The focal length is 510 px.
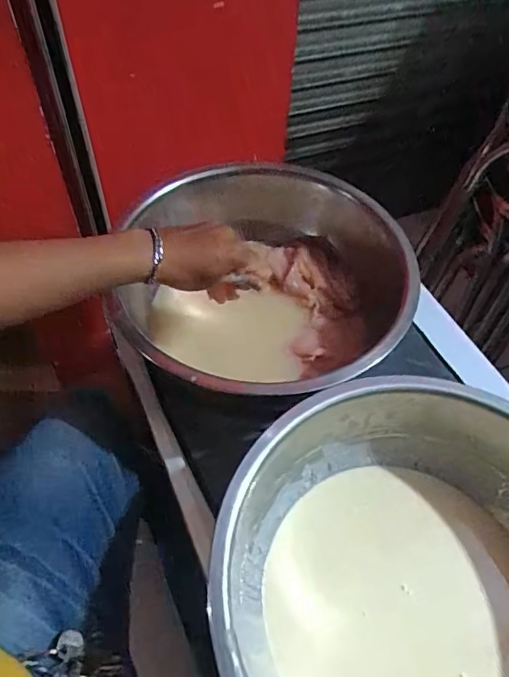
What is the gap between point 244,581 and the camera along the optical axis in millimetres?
474

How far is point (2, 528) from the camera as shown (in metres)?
0.491

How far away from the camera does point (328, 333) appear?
0.662 metres

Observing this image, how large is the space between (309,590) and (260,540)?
0.219ft

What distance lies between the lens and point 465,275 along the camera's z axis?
3.004 ft

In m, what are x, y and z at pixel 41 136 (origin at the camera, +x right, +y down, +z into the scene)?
(-0.314, -0.299, 0.749)

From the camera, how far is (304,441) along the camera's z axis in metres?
0.523

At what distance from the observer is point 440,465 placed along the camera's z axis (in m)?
0.556

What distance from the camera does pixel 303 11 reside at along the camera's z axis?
3.362 ft

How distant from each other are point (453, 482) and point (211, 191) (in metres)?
0.495

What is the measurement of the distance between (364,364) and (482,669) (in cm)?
29.7

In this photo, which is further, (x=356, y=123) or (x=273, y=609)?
(x=356, y=123)

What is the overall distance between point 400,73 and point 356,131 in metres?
0.219

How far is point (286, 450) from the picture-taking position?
0.502 meters

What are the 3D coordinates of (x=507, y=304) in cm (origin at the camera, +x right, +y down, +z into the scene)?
(42.8, -5.8, 84.9)

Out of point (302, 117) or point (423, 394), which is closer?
point (423, 394)

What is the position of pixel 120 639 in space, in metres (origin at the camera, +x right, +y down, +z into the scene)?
(-0.128, 0.288, 0.489)

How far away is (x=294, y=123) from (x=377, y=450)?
94.9 centimetres

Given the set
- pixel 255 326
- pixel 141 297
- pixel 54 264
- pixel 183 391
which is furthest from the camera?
pixel 255 326

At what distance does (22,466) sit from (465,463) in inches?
18.64

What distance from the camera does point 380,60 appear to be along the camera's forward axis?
4.022 feet

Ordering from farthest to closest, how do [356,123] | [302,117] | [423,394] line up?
[356,123] > [302,117] > [423,394]

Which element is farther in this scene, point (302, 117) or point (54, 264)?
point (302, 117)
